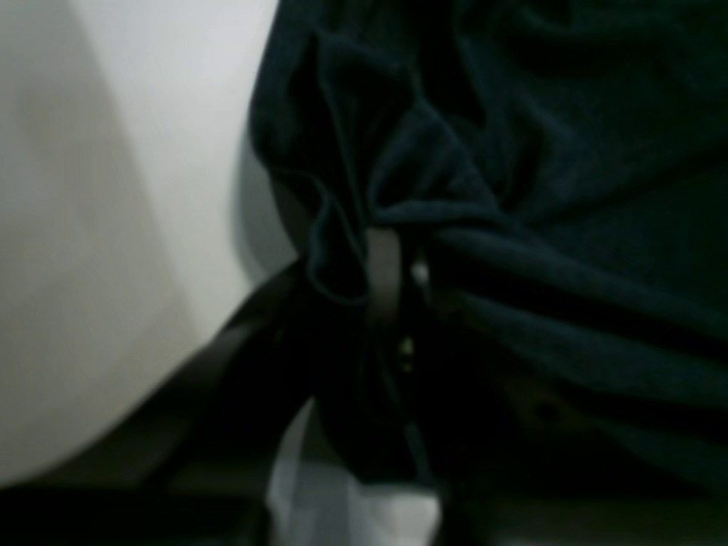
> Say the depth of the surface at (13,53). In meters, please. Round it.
About 0.13 m.
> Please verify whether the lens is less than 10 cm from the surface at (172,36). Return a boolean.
False
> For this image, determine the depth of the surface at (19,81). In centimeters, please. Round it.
13 cm, roughly.
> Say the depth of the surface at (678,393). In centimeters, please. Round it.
12 cm from the camera.
